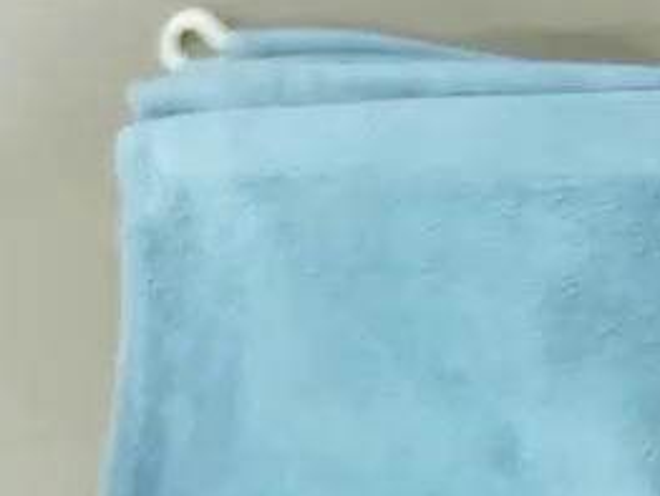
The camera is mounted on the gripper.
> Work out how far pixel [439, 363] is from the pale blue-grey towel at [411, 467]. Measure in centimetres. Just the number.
3.0
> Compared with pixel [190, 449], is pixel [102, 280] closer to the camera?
No
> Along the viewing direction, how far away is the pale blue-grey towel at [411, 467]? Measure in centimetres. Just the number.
24.2
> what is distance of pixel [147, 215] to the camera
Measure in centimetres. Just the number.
28.2
